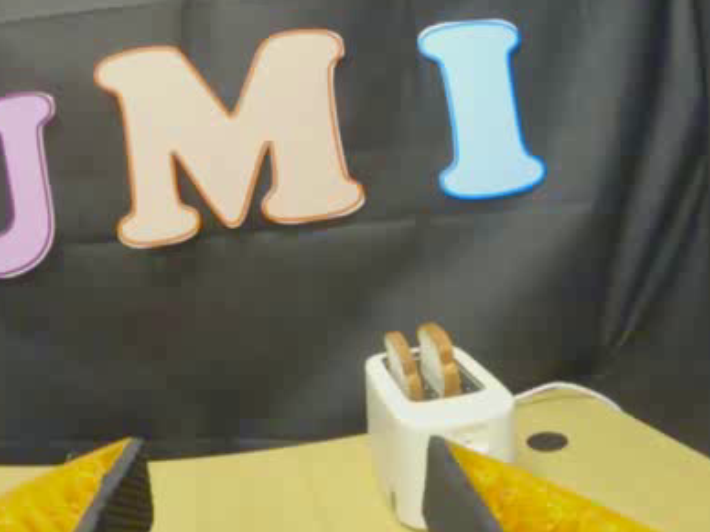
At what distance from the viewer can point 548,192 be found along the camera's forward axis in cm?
88.2

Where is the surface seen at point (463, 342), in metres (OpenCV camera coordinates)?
(0.168, 0.135, 0.878)

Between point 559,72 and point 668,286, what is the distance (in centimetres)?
45.8

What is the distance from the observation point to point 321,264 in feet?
2.785

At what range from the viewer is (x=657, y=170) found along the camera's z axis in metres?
0.887

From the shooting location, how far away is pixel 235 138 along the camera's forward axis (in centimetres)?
78.8

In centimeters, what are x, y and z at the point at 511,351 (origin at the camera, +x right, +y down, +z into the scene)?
(24.8, 15.6, 88.9)

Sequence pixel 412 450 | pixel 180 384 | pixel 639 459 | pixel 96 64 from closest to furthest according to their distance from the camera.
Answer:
pixel 412 450, pixel 639 459, pixel 96 64, pixel 180 384

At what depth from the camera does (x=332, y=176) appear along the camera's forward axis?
0.829 metres

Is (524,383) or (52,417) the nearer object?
(52,417)

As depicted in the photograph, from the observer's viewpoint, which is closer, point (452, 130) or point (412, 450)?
point (412, 450)

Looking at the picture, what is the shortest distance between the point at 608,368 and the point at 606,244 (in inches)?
9.54

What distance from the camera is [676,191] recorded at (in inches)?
35.41

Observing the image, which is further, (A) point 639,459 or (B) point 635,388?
(B) point 635,388

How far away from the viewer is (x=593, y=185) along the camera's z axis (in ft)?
2.862

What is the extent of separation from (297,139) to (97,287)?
1.244ft

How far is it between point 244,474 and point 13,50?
745 mm

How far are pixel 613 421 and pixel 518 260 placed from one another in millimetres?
314

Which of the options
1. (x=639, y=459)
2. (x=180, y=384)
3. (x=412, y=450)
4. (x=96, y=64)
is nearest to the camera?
(x=412, y=450)

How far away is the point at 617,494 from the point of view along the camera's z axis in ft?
1.872

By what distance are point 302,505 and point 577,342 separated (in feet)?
1.770

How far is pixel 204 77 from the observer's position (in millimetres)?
765

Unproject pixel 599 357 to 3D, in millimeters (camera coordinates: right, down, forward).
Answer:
(418, 182, 922)
